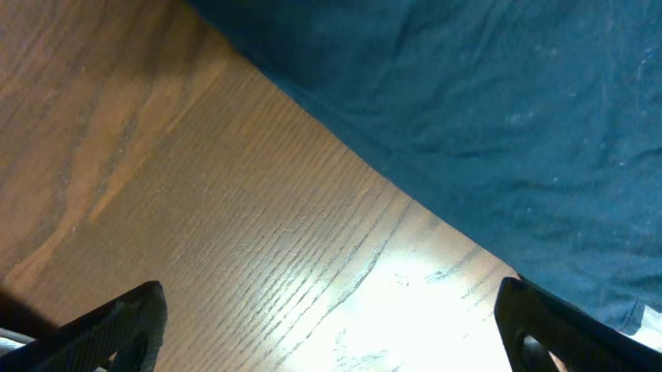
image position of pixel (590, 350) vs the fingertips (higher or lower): lower
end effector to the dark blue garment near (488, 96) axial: 14.3 centimetres
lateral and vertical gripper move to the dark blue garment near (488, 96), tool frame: right: 10.0 centimetres; up: 3.4 centimetres
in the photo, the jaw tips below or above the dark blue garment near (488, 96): below
